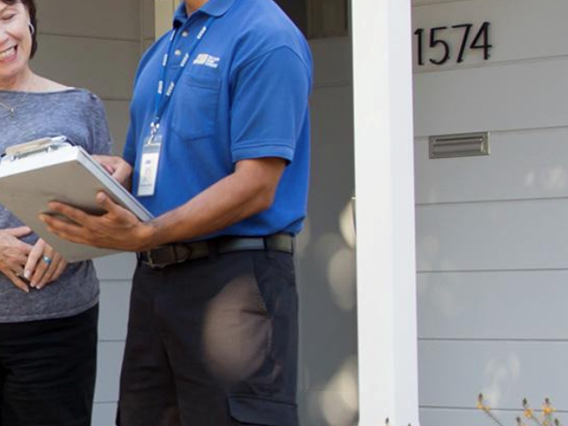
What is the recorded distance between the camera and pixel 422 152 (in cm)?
583

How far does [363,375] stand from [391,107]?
2.26ft

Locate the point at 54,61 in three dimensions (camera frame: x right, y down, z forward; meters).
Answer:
(-0.87, -0.58, 6.49)

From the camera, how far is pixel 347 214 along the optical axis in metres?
6.45

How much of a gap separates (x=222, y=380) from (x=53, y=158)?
1.69 feet

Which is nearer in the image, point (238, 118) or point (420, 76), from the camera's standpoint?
point (238, 118)

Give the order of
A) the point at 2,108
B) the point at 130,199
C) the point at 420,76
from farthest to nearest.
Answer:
1. the point at 420,76
2. the point at 2,108
3. the point at 130,199

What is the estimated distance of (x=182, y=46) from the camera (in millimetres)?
3318

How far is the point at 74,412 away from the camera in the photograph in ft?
12.0

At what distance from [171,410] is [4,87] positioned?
86cm

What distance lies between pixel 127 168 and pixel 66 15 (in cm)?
320

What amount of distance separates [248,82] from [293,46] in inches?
4.6

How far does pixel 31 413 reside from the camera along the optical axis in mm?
3607

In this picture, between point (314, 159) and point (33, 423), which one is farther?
point (314, 159)

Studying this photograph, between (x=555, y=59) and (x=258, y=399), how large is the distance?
265 cm

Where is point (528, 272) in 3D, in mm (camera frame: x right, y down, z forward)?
(783, 192, 5541)

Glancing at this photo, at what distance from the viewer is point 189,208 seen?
310 cm

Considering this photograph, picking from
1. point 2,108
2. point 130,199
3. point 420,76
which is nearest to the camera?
point 130,199

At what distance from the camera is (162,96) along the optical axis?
10.9ft

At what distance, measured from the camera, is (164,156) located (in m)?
3.28

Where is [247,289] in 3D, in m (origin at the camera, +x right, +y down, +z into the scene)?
(-0.07, 0.14, 3.18)

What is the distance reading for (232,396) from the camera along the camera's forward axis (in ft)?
10.3
